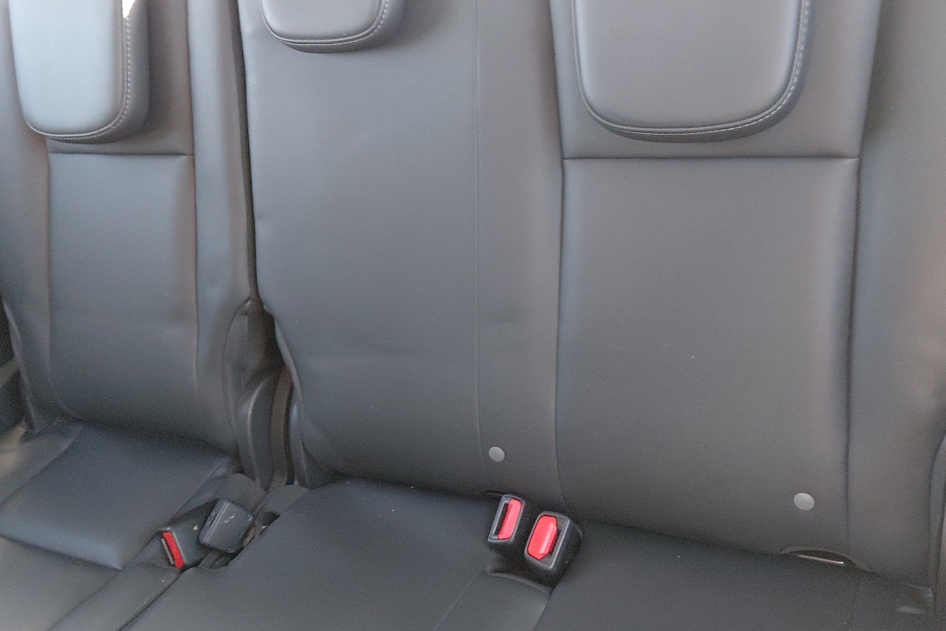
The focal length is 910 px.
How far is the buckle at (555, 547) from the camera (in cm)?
84.8
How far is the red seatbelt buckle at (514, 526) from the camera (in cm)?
87.7
